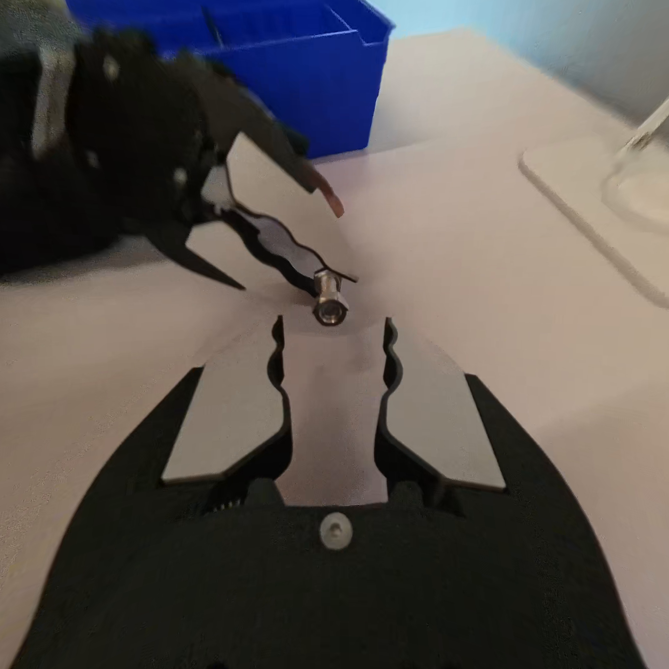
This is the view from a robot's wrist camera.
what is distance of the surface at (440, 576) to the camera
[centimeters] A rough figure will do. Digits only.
4
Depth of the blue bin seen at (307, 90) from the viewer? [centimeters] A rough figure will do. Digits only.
25
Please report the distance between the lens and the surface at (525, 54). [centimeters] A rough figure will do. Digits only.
45
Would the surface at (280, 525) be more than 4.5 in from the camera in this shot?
No
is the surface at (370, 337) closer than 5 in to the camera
No
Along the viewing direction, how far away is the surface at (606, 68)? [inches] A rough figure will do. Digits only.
15
